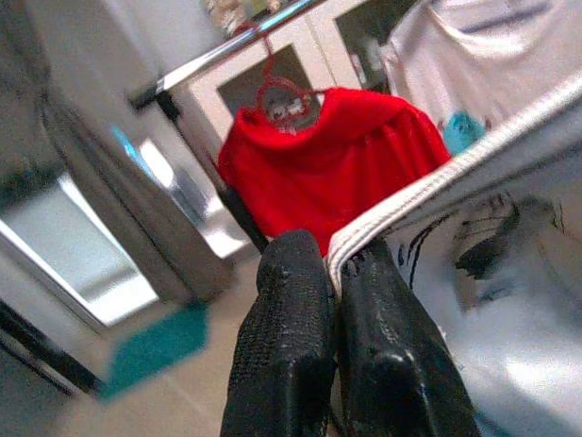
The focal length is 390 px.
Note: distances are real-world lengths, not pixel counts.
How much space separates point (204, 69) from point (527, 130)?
494 millimetres

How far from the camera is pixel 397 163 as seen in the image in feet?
1.686

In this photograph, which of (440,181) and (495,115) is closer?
(440,181)

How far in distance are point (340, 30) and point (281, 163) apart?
0.580 meters

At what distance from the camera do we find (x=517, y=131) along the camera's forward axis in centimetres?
6.5

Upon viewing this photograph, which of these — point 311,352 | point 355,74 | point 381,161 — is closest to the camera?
point 311,352

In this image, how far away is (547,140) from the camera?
65 millimetres

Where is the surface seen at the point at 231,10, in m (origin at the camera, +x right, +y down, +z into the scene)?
(-0.190, -0.662, 1.225)

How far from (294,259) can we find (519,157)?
4.5 cm

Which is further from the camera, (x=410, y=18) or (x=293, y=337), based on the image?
(x=410, y=18)

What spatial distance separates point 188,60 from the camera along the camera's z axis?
1.630ft

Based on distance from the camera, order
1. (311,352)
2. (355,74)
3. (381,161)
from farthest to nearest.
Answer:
(355,74)
(381,161)
(311,352)

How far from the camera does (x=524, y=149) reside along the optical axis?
0.067m

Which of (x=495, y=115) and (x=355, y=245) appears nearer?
(x=355, y=245)

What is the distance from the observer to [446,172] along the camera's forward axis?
0.244 feet

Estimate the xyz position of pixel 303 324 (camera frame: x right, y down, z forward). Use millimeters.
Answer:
(2, 17, 62)

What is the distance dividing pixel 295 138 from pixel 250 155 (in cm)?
9.9

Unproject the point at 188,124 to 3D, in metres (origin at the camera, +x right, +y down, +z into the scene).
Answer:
(-0.146, -0.133, 0.545)

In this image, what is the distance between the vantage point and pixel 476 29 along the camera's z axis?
0.578 metres

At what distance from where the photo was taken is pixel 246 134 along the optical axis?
1.905ft

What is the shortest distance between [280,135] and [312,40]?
0.545 meters

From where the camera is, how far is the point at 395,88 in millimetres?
707

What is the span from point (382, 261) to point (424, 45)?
2.143 ft
